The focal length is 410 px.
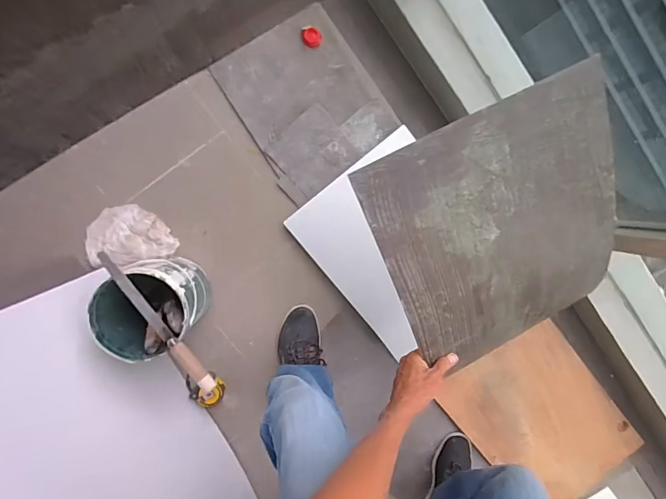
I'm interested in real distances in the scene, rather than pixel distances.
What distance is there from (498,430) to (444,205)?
2.481 ft

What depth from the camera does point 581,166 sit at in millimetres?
529

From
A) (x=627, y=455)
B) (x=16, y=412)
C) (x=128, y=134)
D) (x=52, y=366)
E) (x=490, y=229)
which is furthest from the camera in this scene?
(x=627, y=455)

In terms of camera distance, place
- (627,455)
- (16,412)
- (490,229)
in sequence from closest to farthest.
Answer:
(490,229) < (16,412) < (627,455)

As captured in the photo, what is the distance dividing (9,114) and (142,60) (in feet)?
0.846

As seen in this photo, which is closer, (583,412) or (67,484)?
(67,484)

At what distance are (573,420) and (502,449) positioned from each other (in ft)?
0.647

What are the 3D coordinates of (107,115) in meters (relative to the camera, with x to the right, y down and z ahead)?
(-0.468, -0.281, 0.887)

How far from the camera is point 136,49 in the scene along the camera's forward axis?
81.1 cm

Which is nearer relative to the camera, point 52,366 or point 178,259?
point 52,366

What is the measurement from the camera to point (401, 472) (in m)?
1.003

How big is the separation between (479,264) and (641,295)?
24.47 inches

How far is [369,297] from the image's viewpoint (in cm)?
95.4

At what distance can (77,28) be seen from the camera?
737 millimetres

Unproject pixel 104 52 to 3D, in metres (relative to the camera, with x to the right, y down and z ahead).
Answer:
(-0.423, -0.369, 0.791)

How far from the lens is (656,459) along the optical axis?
0.998 metres

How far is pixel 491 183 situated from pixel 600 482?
1.004 meters

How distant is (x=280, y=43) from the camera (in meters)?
0.891

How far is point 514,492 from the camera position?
0.594 metres

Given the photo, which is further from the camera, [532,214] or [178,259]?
[178,259]

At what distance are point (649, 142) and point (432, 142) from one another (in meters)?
0.704

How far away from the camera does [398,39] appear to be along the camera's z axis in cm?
87.9

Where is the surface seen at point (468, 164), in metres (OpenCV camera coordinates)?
(0.170, -0.106, 0.499)
